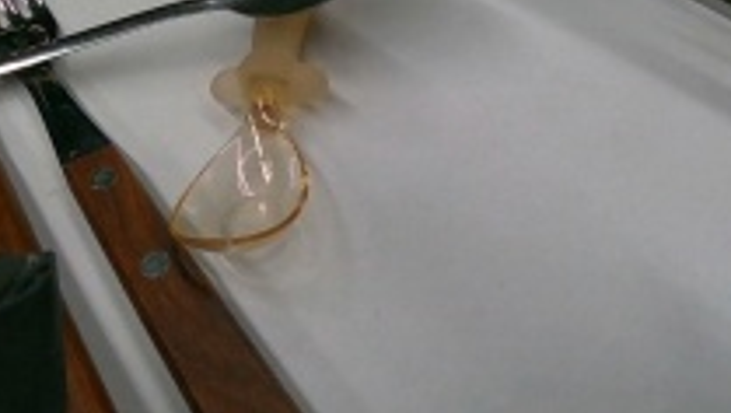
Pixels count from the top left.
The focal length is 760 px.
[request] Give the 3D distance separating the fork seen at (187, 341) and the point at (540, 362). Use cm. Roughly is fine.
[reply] Close to 6 centimetres.
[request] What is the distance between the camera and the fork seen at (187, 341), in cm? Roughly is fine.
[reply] 13 centimetres or so.
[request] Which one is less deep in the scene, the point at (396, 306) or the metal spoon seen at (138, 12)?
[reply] The point at (396, 306) is the nearer one.
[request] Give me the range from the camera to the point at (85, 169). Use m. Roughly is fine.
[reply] The camera is 0.16 metres from the point at (85, 169).
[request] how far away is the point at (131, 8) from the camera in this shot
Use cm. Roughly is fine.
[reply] The camera is 21 centimetres from the point at (131, 8).
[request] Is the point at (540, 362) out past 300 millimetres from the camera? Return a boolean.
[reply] False
